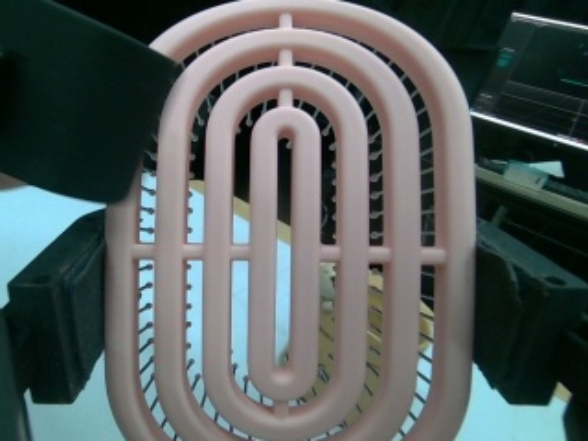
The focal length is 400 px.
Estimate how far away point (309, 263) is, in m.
0.08
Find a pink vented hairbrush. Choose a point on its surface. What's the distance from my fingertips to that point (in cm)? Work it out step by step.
Where the fingertips would meet: at (274, 251), depth: about 11.2 cm
Pink vented hairbrush: at (316, 96), depth: about 8.0 cm
Ahead = object depth - fingertip depth = 8.0 - 11.2 = -3.2 cm
Right of the fingertips: about 0.6 cm
Down from the fingertips: about -3.4 cm
Total distance = sqrt(ahead^2 + right^2 + down^2) = sqrt((-3.2)^2 + 0.6^2 + (-3.4)^2) = 4.7 cm
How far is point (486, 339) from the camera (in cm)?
7.2
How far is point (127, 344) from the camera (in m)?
0.08
